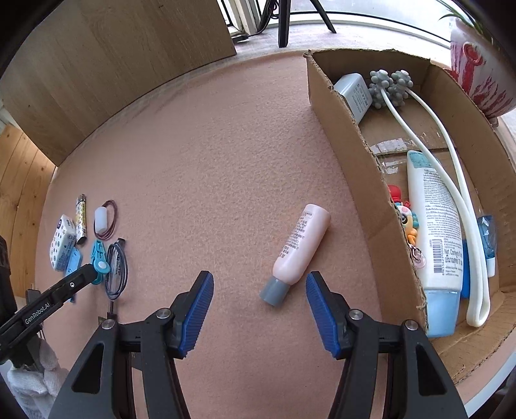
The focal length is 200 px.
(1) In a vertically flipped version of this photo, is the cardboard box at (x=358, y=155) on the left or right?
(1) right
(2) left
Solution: 1
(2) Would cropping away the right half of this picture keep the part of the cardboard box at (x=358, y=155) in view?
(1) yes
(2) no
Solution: 2
